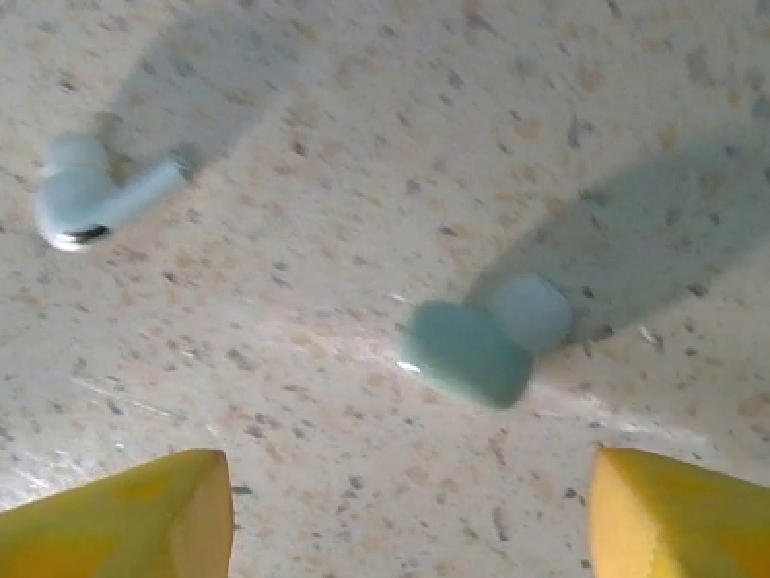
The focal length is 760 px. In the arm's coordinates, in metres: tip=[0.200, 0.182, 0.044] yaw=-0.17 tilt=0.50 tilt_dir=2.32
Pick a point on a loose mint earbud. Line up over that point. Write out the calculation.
Loose mint earbud: at (479, 345)
Spot straight below the gripper: (474, 408)
Gap right in the image ≈ 0.000 m
Gap up in the image ≈ 0.010 m
Image right, in the arm's axes = (cos(yaw), sin(yaw)) = (cos(-0.17), sin(-0.17)) = (0.986, -0.169)
Image up, in the arm's axes = (-sin(yaw), cos(yaw)) = (0.169, 0.986)
Move = gap right * image right + gap up * image up = 0.000 * (0.986, -0.169) + 0.010 * (0.169, 0.986) = (0.002, 0.010) m
Target = tip + move = (0.200, 0.182) + (0.002, 0.010) = (0.202, 0.192) m
Distance to move = sqrt(0.002^2 + 0.010^2) = 0.010 m
Lined up before moving (within 0.02 m)? 0.010 < 0.02, so yes
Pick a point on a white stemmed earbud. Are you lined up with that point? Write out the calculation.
White stemmed earbud: at (94, 199)
Spot straight below the gripper: (474, 408)
Gap right in the image ≈ -0.074 m
Gap up in the image ≈ 0.029 m
Image right, in the arm's axes = (cos(yaw), sin(yaw)) = (cos(-0.17), sin(-0.17)) = (0.986, -0.169)
Image up, in the arm's axes = (-sin(yaw), cos(yaw)) = (0.169, 0.986)
Move = gap right * image right + gap up * image up = -0.074 * (0.986, -0.169) + 0.029 * (0.169, 0.986) = (-0.068, 0.041) m
Target = tip + move = (0.200, 0.182) + (-0.068, 0.041) = (0.132, 0.223) m
Distance to move = sqrt((-0.068)^2 + 0.041^2) = 0.079 m
Lined up (within 0.02 m)? 0.079 >= 0.02, so no
